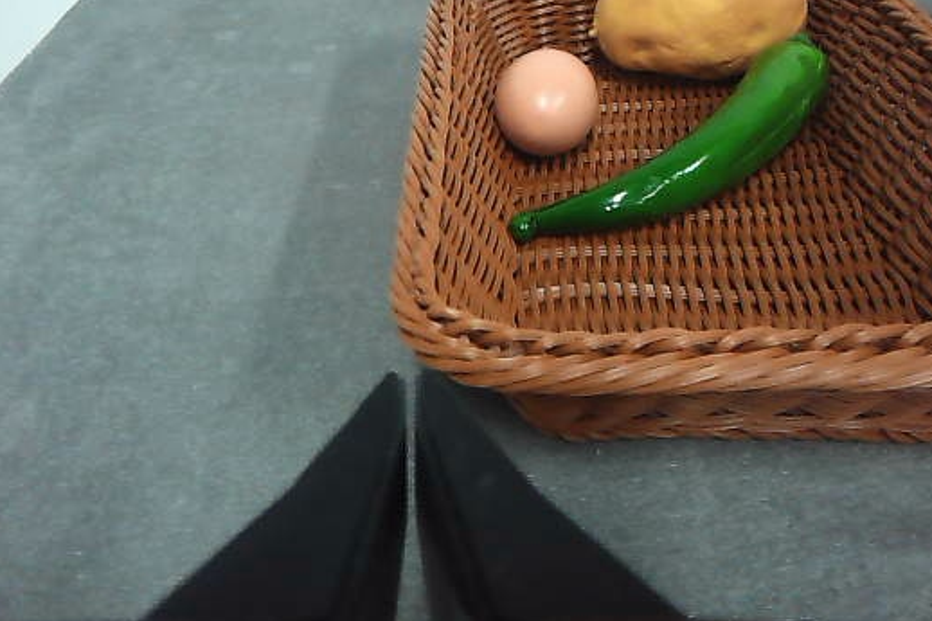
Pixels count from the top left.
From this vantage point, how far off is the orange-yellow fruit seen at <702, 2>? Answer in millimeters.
356 millimeters.

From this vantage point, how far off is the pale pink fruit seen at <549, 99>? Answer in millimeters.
330 millimeters.

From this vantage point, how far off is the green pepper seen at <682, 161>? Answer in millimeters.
304 millimeters.

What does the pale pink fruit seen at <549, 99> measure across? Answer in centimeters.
4.2 centimeters.

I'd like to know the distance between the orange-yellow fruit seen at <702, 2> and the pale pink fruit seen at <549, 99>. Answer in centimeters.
8.7 centimeters.

